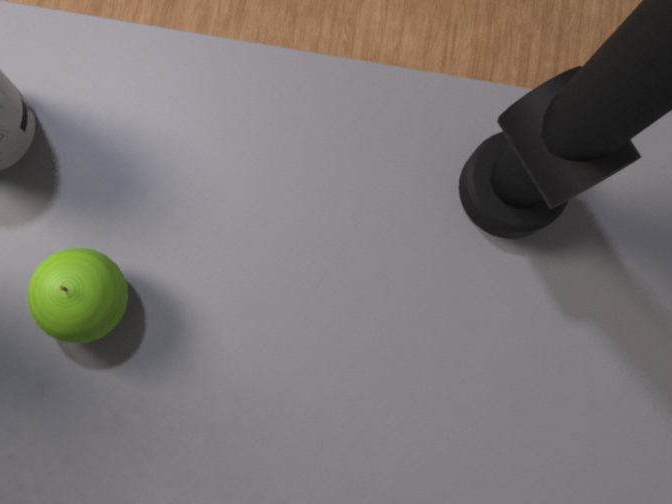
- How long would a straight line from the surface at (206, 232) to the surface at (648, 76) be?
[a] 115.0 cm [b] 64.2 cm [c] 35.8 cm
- c
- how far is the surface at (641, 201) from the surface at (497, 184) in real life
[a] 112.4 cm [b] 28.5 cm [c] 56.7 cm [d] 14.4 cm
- d
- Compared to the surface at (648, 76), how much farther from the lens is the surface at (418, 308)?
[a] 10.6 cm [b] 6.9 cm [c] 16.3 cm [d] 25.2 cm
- d
